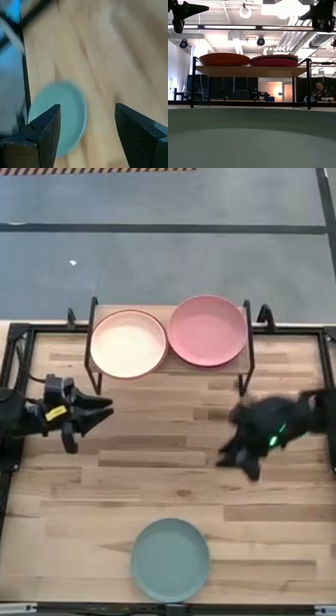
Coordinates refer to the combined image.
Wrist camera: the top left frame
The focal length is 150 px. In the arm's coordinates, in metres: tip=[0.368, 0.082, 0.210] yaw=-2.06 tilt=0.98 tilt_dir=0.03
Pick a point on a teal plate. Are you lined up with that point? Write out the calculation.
Teal plate: at (66, 114)
Spot straight below the gripper: (151, 136)
Error right in the picture ≈ -0.182 m
Error up in the picture ≈ 0.064 m
Picture right, in the arm's axes = (cos(yaw), sin(yaw)) = (cos(-2.06), sin(-2.06)) = (-0.470, -0.883)
Picture up, in the arm's axes = (-sin(yaw), cos(yaw)) = (0.883, -0.470)
Move = error right × picture right + error up × picture up = -0.182 × (-0.470, -0.883) + 0.064 × (0.883, -0.470) = (0.142, 0.131) m
New position = tip + move = (0.368, 0.082) + (0.142, 0.131) = (0.510, 0.213) m
Distance to move = √(0.142² + 0.131²) = 0.193 m
Lined up (within 0.02 m)? 0.193 ≥ 0.02, so no
